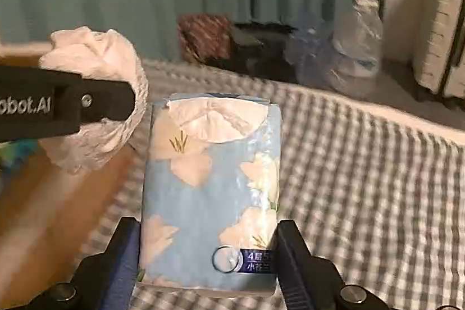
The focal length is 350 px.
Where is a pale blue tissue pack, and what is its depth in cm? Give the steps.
Pixel: (213, 164)
Opposite edges: (144, 190), (278, 195)
Span in pixels = √((278 − 144)² + (195 − 190)²) = 134 px
Physical span ≈ 4.9 cm
Distance = focal length × physical span / span in pixels = 350 × 4.9 / 134 = 12.8 cm
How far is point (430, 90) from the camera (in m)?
1.417
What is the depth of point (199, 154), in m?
0.128
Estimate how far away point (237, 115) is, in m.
0.133
